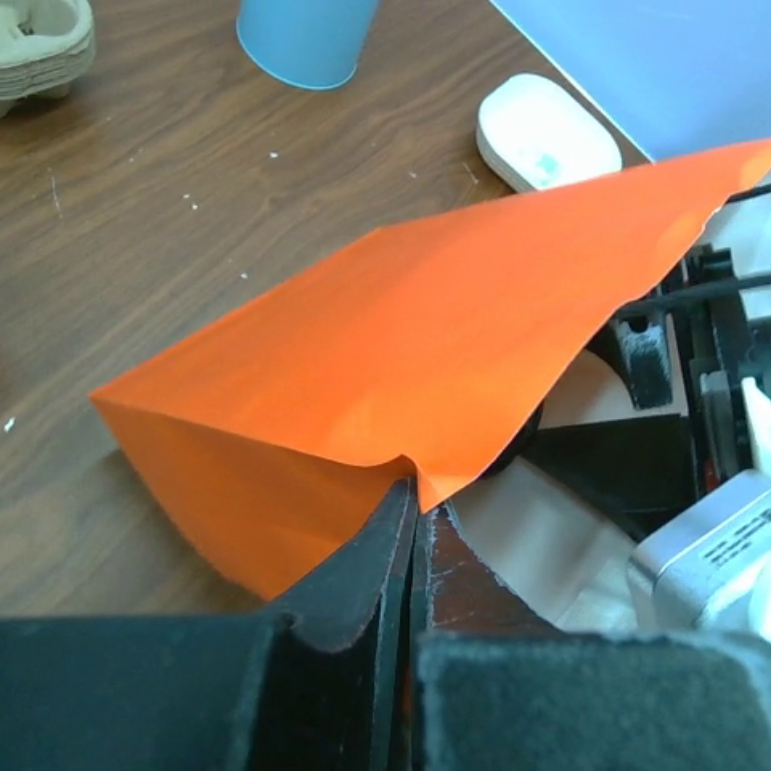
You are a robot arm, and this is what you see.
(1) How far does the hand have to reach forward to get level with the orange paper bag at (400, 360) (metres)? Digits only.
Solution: 0.051
